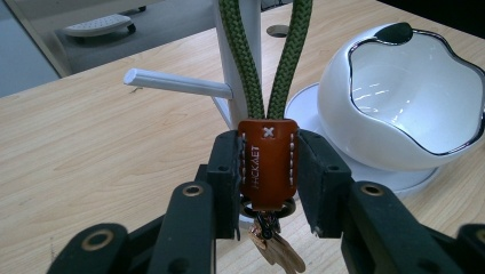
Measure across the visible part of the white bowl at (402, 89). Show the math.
True size ≈ 12.2 cm
Edges: (401, 23), (401, 170)
Apparent size = 170 - 23 = 147 px
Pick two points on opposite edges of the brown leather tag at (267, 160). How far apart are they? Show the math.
True size ≈ 3.5 cm
Edges: (267, 120), (267, 210)
Apparent size = 210 - 120 = 90 px
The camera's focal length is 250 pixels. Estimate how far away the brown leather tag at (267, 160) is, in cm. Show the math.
Distance = focal length × true size / apparent size = 250 × 3.5 / 90 = 9.7 cm
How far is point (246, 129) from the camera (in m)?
0.096
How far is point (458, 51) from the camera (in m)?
0.387
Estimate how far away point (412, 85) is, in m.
0.245
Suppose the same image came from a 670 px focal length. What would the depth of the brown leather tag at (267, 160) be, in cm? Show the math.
Distance = focal length × true size / apparent size = 670 × 3.5 / 90 = 26.1 cm
